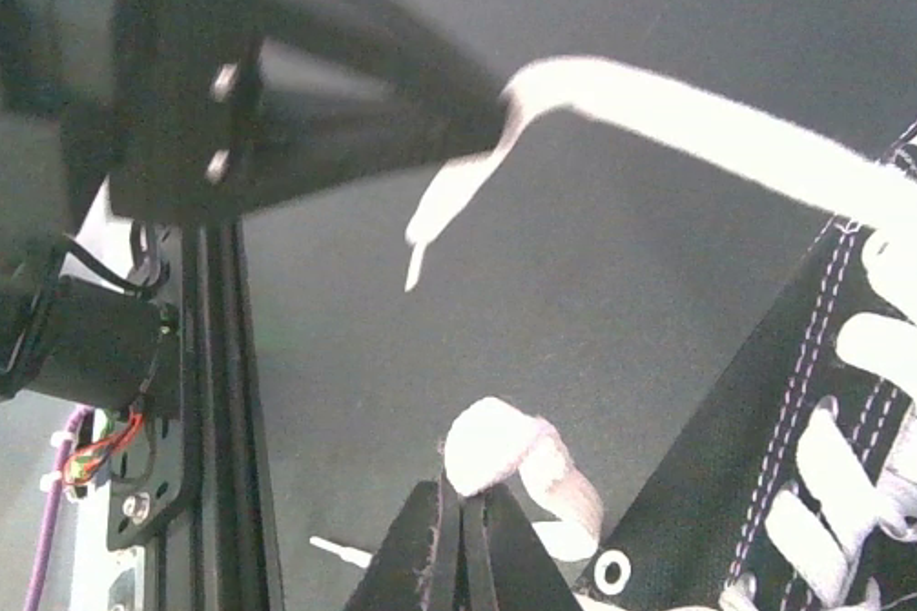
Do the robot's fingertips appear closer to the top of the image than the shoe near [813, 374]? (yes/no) No
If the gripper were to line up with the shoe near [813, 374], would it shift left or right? right
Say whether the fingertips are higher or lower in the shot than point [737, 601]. Higher
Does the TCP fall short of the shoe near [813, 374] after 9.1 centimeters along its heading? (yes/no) No
